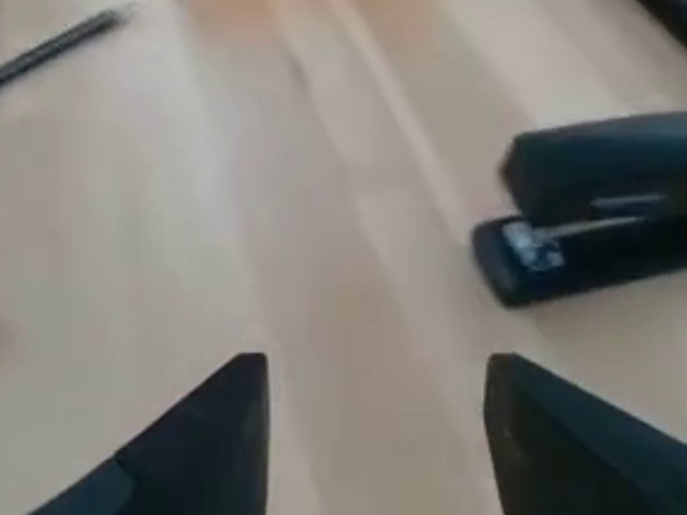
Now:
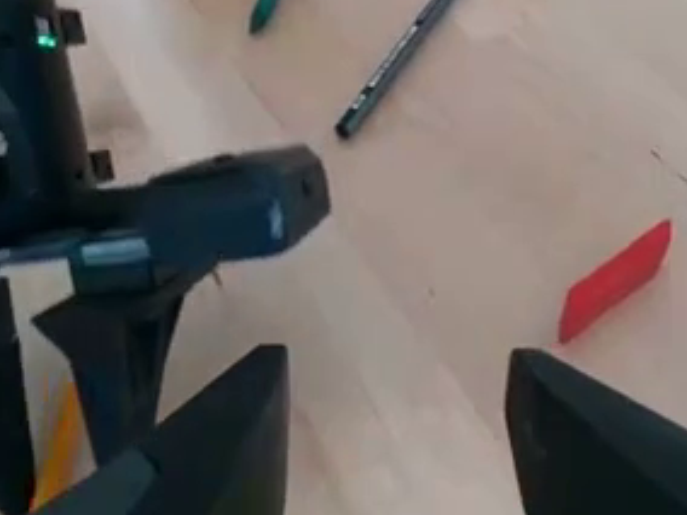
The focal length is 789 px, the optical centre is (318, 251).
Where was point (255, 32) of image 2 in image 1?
out of view
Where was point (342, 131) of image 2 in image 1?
out of view
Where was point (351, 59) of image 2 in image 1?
out of view
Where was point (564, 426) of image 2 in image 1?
on the gripper
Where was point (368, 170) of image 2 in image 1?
out of view
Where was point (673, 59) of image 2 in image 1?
[138, 161]
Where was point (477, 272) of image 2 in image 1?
out of view
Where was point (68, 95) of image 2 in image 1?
out of view
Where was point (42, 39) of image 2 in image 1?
out of view
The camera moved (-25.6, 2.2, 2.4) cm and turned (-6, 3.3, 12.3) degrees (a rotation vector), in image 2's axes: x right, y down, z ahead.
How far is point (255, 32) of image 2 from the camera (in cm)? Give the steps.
Same point in image 1: out of view, so can't triangulate
Depth by eye ≈ 36.0 cm
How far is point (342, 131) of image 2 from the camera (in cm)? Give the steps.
Same point in image 1: out of view, so can't triangulate
Depth by eye ≈ 31.5 cm
